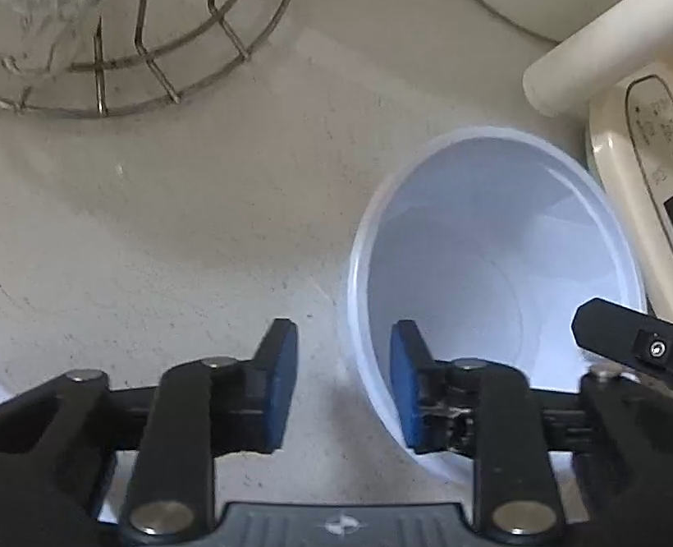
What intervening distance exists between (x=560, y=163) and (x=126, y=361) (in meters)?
0.161

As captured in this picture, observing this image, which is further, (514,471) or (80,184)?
(80,184)

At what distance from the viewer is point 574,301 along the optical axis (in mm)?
225

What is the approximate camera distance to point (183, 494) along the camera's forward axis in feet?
0.228

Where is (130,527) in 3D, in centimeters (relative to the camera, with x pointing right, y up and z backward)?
(-2.3, -2.9, -6.3)

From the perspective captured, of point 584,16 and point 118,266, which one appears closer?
point 118,266

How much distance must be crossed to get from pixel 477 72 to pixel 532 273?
95 millimetres

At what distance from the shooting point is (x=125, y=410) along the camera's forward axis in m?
0.098

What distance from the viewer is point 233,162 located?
0.211 metres

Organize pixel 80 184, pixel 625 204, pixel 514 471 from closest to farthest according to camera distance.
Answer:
pixel 514 471
pixel 80 184
pixel 625 204

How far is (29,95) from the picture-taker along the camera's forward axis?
18.4 cm

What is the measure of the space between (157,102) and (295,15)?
2.75 inches

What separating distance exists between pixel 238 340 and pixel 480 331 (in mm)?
93

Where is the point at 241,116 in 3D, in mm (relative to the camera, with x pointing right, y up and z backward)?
(-34, 56, -215)

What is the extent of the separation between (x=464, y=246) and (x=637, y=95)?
0.375 ft

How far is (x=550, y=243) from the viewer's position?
22.6 centimetres

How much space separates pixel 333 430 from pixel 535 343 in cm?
8.6

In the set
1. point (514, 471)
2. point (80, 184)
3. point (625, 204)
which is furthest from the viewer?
point (625, 204)

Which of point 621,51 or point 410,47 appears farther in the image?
point 410,47

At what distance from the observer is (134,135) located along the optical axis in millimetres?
198

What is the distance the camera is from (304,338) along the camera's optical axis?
0.210 meters

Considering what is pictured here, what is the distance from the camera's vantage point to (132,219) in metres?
0.194

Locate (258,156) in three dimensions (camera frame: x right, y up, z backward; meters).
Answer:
(-0.027, 0.041, -0.215)
